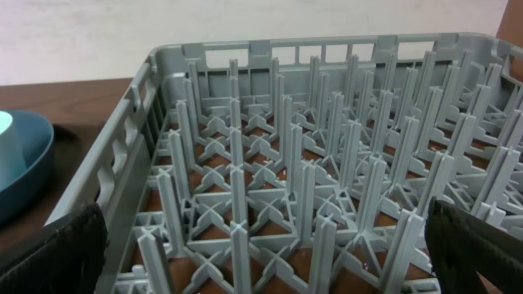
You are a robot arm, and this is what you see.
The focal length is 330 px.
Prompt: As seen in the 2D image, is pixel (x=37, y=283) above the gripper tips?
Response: No

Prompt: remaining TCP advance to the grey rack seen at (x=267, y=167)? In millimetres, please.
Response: About 219 millimetres

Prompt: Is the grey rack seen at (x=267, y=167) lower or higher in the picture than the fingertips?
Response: Higher

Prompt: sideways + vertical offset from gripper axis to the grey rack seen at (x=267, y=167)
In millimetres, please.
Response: Right: 7 millimetres / down: 126 millimetres

